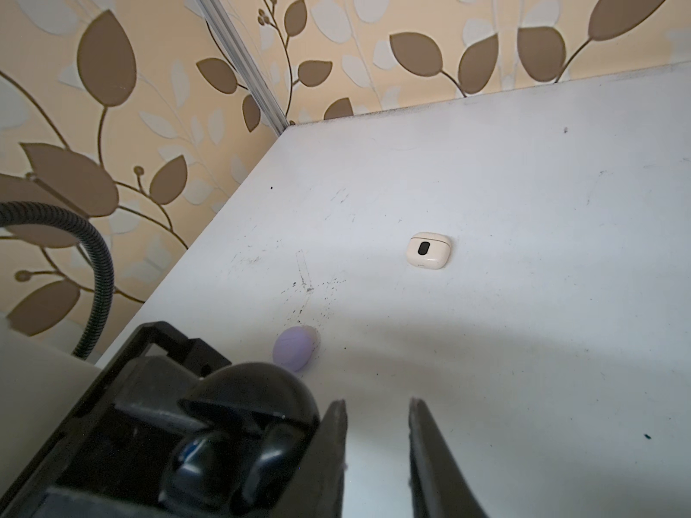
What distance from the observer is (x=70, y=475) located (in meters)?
0.110

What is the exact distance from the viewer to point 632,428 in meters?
0.198

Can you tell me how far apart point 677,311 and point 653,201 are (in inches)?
5.01

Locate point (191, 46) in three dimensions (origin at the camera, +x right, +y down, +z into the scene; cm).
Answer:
(-33.1, -43.4, 66.0)

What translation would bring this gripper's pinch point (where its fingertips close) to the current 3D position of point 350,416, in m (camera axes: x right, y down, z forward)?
(-0.003, 0.099, 0.199)

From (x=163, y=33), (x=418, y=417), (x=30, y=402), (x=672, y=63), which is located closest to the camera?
(x=418, y=417)

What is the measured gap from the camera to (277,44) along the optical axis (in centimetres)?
68.2

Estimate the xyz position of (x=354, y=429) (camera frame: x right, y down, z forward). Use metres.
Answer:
(0.011, 0.154, 0.286)

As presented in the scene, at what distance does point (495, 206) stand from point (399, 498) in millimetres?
319

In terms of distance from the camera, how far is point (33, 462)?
119 mm

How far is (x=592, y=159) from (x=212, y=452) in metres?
0.472

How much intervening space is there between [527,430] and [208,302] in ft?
1.508

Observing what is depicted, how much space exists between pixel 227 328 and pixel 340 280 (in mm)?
179

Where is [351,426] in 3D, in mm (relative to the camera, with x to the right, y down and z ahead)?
(8, 153, 289)

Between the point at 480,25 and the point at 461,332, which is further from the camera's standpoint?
the point at 480,25

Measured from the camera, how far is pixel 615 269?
261mm

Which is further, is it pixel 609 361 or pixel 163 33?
pixel 163 33

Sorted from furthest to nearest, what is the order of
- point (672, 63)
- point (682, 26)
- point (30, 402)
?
point (672, 63), point (682, 26), point (30, 402)

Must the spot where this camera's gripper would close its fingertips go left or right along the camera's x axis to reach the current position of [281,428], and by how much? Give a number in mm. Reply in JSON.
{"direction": "left", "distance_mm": 28}

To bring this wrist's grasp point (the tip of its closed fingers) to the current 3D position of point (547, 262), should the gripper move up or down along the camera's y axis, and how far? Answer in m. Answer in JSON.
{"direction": "up", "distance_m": 0.045}

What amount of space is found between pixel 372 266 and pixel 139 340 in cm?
27.9

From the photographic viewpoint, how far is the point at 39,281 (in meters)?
0.520

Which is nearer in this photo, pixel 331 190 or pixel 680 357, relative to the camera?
pixel 680 357

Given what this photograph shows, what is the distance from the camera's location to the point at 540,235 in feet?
1.031

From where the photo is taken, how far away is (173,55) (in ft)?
2.084

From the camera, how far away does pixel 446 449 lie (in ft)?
0.232

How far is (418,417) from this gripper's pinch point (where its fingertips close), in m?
0.019
